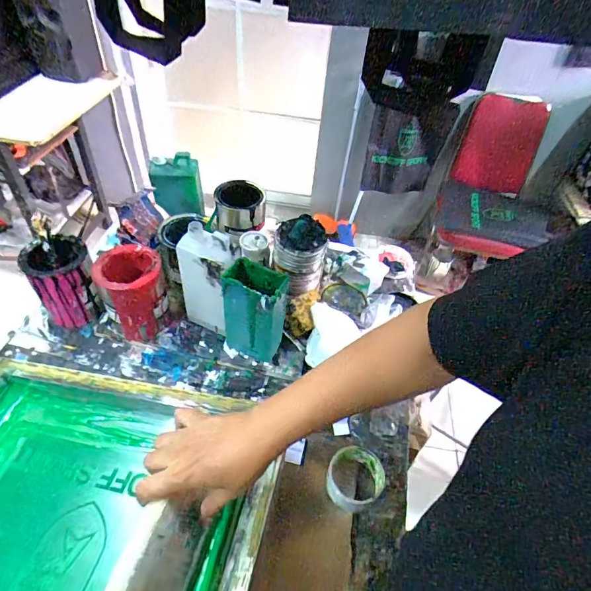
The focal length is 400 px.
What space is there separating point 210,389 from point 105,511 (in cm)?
24.1

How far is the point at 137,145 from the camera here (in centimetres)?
219.9

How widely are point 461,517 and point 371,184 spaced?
1.756m

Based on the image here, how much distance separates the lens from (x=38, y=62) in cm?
166.5

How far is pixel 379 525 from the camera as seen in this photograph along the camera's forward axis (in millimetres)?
589

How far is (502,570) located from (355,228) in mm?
2062

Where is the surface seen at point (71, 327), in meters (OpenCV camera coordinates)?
(-0.426, 0.061, 0.763)

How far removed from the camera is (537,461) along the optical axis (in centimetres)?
45.0

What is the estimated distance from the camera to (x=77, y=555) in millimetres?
500

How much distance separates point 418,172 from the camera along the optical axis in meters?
2.083

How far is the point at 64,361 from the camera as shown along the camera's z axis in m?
0.722

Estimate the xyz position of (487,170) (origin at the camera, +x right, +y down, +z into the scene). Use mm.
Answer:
(737, -478, 1537)

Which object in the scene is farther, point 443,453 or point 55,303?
point 443,453

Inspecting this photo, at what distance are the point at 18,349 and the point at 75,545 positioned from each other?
1.269 feet

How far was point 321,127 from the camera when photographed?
218.5 centimetres

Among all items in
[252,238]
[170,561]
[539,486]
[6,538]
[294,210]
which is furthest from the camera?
[294,210]

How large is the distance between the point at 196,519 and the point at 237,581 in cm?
8.4

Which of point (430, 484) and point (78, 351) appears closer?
point (78, 351)

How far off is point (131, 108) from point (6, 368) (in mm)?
1785

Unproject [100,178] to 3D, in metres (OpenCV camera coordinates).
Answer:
(-1.039, -0.626, 2.138)

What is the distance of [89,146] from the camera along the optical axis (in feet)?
6.698

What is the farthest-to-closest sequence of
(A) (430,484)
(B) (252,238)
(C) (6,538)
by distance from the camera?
(A) (430,484) > (B) (252,238) > (C) (6,538)

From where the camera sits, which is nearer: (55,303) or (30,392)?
(30,392)
